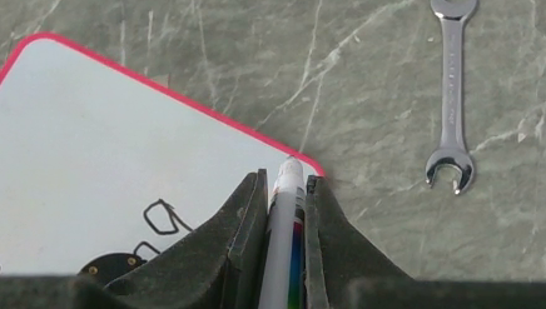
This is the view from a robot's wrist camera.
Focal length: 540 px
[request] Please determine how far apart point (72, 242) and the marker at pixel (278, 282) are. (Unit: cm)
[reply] ~38.5 cm
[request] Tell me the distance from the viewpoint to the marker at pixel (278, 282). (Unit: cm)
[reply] ~10.2 cm
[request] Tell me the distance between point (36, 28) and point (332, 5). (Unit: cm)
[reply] ~41.6 cm
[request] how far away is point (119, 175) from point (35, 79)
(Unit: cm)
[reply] ~11.1 cm
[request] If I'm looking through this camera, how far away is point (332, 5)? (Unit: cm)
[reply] ~59.3 cm
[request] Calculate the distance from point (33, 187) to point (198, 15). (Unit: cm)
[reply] ~29.7 cm
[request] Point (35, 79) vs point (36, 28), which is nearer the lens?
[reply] Point (35, 79)
